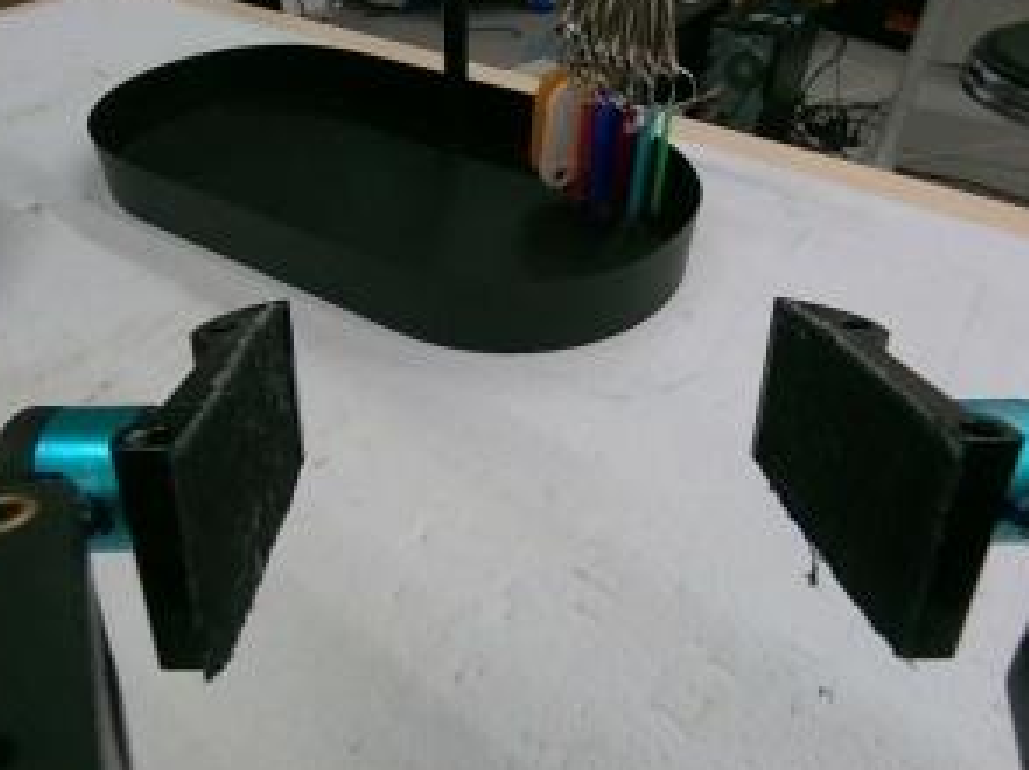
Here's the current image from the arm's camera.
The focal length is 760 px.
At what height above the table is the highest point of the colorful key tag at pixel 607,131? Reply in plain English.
Its top is 0.054 m up.

